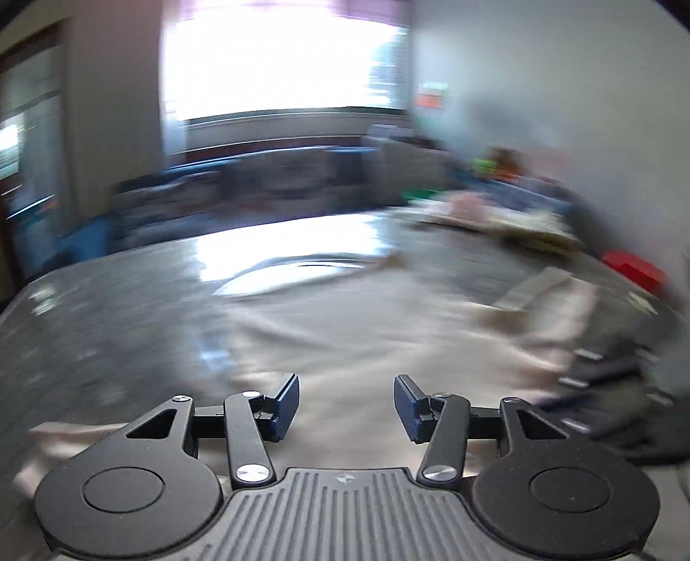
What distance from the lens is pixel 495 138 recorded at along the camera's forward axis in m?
1.881

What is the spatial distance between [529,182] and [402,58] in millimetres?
2073

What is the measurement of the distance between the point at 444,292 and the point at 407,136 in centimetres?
211.8

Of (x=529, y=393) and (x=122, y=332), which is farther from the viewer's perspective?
(x=122, y=332)

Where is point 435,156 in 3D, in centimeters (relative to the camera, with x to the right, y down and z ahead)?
(64.7, -106.3, 210.3)

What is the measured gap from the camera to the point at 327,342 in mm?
316

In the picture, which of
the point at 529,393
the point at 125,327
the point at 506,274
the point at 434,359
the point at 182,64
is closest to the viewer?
the point at 529,393

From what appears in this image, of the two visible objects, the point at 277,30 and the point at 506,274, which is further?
the point at 277,30

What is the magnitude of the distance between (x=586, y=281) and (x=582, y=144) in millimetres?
1500

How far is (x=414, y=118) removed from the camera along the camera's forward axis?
2.637 metres

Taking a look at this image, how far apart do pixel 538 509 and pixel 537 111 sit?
2218 millimetres

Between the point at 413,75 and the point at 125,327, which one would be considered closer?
the point at 125,327

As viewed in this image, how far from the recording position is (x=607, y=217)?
1268 mm

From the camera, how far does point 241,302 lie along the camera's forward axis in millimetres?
381

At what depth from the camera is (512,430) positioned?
0.237 ft

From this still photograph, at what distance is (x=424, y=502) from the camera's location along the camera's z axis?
0.051 m

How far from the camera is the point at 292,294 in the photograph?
1.301ft

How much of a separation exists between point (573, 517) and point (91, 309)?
532 mm

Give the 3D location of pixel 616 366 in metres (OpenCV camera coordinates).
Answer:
(0.304, 0.072, 0.261)

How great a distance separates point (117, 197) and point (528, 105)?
2588mm

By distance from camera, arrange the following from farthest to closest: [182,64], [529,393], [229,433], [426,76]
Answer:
[426,76]
[182,64]
[529,393]
[229,433]

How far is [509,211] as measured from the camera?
2.383 feet

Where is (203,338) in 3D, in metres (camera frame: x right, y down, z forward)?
(-0.154, 0.039, 0.320)
